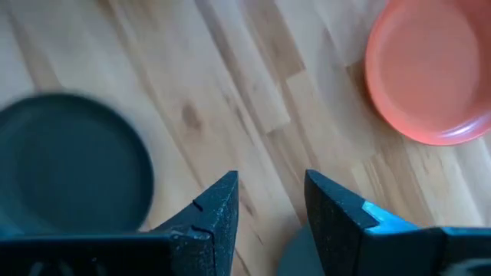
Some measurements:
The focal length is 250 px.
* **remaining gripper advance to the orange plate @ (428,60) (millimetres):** 232
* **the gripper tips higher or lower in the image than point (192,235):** higher
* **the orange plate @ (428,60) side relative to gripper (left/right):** right
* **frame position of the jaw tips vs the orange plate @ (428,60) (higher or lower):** lower
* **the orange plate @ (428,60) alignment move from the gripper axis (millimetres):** 214 right; 39 up
